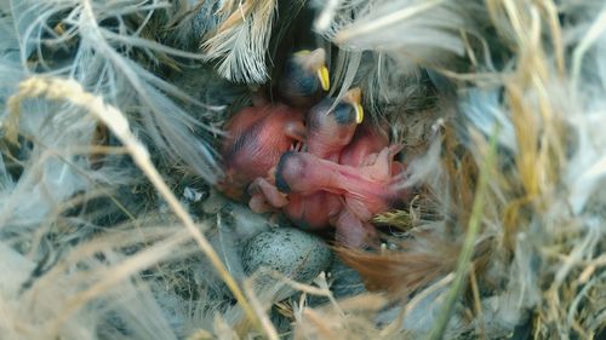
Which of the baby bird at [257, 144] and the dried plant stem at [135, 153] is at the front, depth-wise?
dried plant stem
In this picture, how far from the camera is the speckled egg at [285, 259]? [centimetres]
26.6
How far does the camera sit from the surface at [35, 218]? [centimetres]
25.0
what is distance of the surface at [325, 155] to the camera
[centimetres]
28.3
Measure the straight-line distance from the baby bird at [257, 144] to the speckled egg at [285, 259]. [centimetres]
3.0
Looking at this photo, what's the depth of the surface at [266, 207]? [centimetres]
28.0
